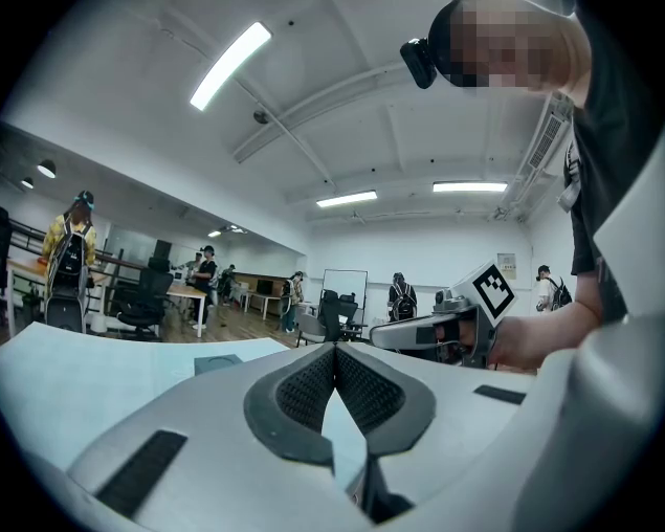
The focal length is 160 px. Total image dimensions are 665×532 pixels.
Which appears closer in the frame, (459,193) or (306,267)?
(459,193)

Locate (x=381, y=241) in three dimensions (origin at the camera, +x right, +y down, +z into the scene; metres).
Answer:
(1.272, -0.637, 3.963)

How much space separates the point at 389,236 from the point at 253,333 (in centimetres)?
389.0

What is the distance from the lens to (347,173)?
3009mm

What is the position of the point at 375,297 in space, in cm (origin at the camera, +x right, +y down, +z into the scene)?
(105.2, 78.6, 376.9)

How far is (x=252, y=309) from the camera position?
5425 millimetres

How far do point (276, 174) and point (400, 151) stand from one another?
8.436 feet

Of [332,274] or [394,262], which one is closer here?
[394,262]

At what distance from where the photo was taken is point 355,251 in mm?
4203

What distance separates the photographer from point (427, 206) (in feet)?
10.479

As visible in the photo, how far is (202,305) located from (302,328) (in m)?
1.690

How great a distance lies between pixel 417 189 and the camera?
295.7 cm

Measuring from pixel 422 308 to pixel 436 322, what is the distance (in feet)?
12.366

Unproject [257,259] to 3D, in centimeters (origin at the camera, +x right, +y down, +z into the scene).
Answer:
(-274.6, -24.7, 545.1)

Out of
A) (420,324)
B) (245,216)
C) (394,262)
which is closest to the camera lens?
(420,324)

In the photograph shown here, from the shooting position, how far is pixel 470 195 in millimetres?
2606

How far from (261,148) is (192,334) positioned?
348.5 centimetres

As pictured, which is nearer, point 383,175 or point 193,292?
point 193,292

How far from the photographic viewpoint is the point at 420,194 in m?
3.088

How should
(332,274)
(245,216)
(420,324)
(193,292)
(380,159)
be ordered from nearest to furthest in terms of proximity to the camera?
1. (420,324)
2. (193,292)
3. (380,159)
4. (245,216)
5. (332,274)

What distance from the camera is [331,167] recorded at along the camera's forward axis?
9.465 feet

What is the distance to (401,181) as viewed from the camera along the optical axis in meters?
2.658

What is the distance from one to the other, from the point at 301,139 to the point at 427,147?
216.0 cm
